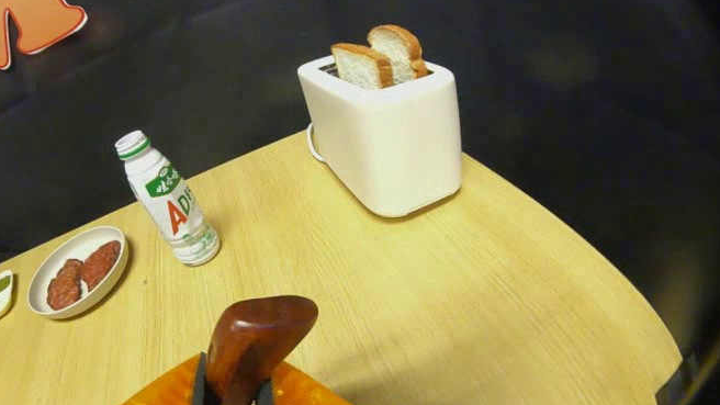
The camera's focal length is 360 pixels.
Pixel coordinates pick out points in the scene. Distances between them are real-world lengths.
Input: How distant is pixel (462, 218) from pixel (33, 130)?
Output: about 73.3 centimeters
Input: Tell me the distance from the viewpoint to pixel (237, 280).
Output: about 36.5 centimeters
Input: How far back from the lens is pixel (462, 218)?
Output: about 37.8 centimeters
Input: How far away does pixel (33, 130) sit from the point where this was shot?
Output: about 43.1 centimeters
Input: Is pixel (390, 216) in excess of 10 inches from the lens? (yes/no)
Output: yes
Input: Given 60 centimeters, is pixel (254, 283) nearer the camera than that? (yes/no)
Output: yes
